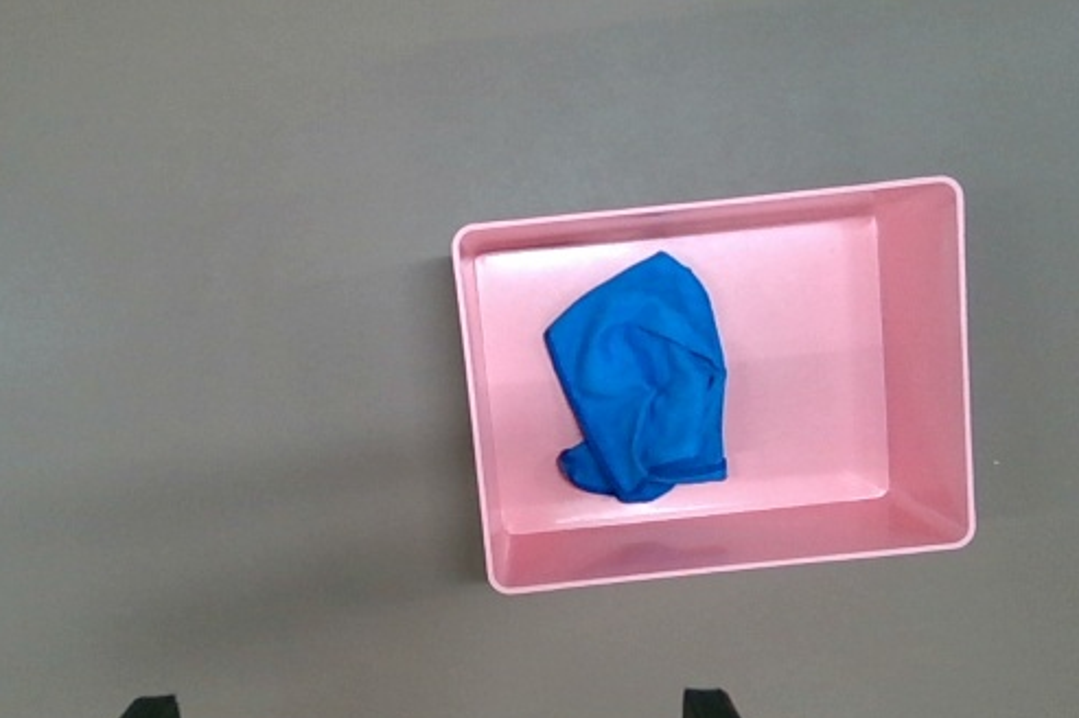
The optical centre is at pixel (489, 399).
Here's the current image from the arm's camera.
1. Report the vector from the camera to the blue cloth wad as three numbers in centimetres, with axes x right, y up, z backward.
[11.1, 1.4, -61.7]
